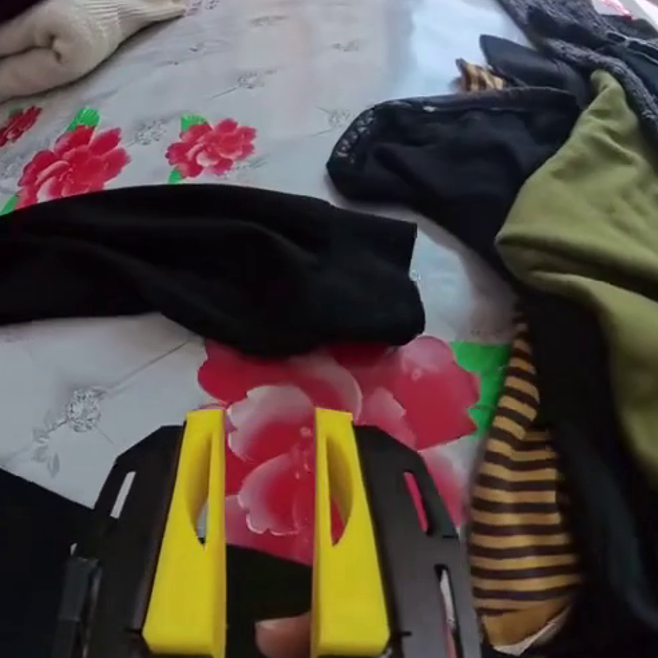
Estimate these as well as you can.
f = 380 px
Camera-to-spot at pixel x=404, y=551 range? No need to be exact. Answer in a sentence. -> The range from the camera to the spot at pixel x=404, y=551 is 68 millimeters.
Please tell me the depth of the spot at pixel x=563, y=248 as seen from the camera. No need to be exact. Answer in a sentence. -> The spot at pixel x=563, y=248 has a depth from the camera of 200 millimeters.
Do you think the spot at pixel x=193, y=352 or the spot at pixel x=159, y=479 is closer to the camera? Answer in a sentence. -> Of the spot at pixel x=193, y=352 and the spot at pixel x=159, y=479, the lower depth value goes to the spot at pixel x=159, y=479.
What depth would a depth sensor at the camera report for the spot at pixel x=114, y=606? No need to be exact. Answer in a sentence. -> From the lens, the spot at pixel x=114, y=606 is about 47 millimeters away.
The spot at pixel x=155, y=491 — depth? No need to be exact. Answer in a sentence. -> The distance between the camera and the spot at pixel x=155, y=491 comes out to 75 millimeters.
